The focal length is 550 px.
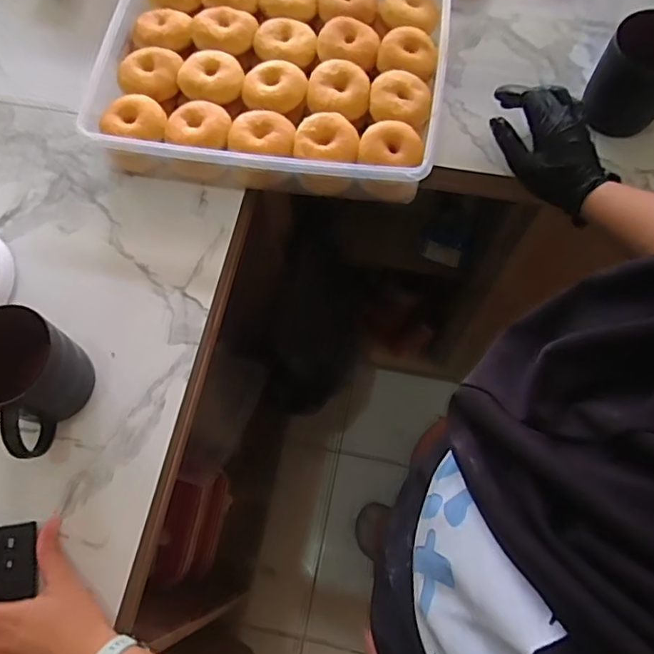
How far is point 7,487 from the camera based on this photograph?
481 millimetres

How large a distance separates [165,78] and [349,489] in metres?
0.98

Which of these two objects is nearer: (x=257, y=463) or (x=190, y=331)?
(x=190, y=331)

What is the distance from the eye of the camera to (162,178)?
59.5 cm

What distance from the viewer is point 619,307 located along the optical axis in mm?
267

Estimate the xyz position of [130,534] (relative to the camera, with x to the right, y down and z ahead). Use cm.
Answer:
(-16.9, 17.8, 46.5)

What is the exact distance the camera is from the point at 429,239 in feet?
3.08

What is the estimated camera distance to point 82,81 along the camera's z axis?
64.6 centimetres

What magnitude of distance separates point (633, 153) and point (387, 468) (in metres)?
0.89

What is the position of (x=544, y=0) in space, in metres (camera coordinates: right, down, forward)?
(0.252, -0.378, 0.638)

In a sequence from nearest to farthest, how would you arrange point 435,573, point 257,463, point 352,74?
point 435,573, point 352,74, point 257,463

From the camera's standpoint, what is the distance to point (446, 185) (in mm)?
615

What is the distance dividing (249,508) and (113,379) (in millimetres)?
735

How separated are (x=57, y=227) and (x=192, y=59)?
0.23 meters

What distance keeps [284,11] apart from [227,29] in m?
0.07

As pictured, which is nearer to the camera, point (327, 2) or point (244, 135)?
point (244, 135)

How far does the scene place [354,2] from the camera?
60.9cm

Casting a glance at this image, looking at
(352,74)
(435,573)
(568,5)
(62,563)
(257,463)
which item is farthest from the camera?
(257,463)

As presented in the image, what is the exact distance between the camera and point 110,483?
485 millimetres

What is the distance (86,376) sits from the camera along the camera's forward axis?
0.49 meters

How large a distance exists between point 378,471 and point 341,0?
0.98 metres

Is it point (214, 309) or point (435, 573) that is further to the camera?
point (214, 309)

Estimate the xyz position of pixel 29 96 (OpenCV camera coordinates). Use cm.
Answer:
(-35.9, -27.7, 66.0)
